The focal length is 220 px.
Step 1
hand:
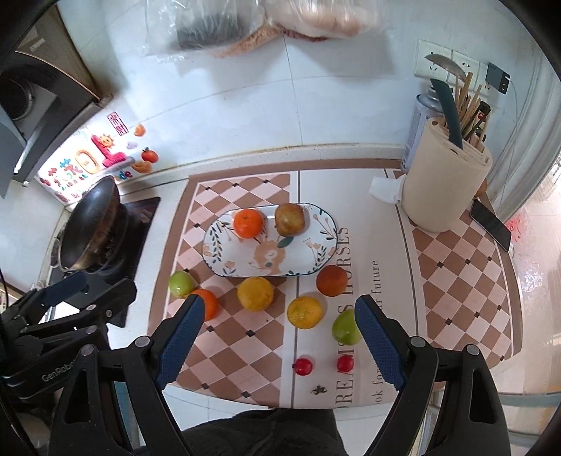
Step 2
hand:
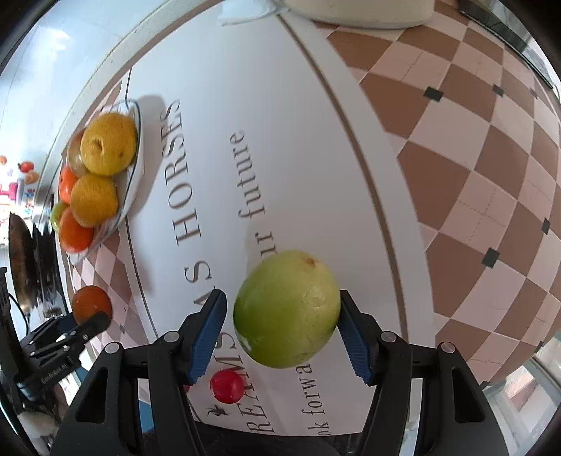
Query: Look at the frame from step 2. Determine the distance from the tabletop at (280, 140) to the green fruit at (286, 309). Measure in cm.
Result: 10.6 cm.
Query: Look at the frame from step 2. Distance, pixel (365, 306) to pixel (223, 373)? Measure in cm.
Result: 12.1 cm.
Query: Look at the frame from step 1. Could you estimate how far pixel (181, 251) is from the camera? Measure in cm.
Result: 48.4 cm.
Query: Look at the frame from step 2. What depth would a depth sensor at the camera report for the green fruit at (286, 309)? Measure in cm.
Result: 9.2 cm.
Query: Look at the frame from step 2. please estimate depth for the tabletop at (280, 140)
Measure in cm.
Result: 13.5 cm.
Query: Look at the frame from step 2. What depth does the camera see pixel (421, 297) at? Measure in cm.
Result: 11.2 cm.
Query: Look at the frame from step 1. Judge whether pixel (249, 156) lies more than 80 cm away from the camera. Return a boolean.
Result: False
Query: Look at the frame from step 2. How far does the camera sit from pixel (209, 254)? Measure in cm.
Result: 15.7 cm.
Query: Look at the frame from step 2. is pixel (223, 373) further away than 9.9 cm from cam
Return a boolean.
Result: True
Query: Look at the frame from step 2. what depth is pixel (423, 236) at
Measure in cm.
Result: 11.1 cm.
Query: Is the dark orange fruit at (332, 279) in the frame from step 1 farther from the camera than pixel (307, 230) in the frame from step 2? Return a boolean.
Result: True
